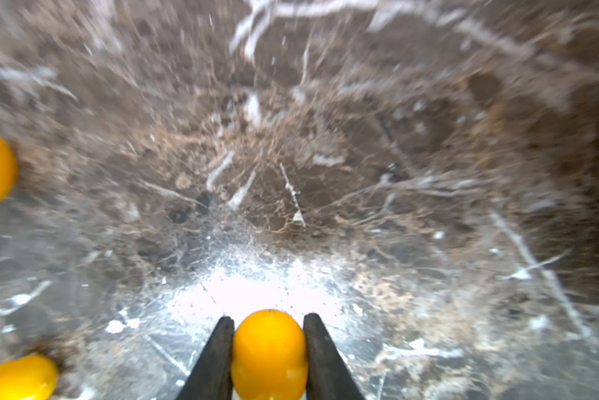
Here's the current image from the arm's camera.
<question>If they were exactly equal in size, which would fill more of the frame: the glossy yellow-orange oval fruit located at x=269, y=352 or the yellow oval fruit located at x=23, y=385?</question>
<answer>the glossy yellow-orange oval fruit</answer>
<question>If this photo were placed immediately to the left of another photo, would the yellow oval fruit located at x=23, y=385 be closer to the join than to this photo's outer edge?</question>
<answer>no</answer>
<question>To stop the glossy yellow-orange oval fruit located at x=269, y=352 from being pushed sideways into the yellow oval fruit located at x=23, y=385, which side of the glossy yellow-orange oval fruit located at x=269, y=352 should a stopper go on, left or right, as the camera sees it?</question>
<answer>left</answer>
